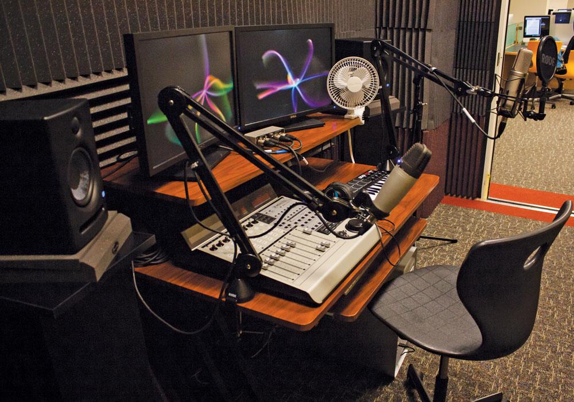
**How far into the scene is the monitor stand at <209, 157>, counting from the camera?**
Roughly 212.9 centimeters.

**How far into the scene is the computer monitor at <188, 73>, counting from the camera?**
Roughly 200.4 centimeters.

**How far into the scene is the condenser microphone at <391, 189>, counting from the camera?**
Roughly 173.8 centimeters.

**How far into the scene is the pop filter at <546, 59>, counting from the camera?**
Roughly 241.9 centimeters.

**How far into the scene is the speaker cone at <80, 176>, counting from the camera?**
Roughly 162.1 centimeters.

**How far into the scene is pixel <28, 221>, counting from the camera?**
Roughly 153.6 centimeters.

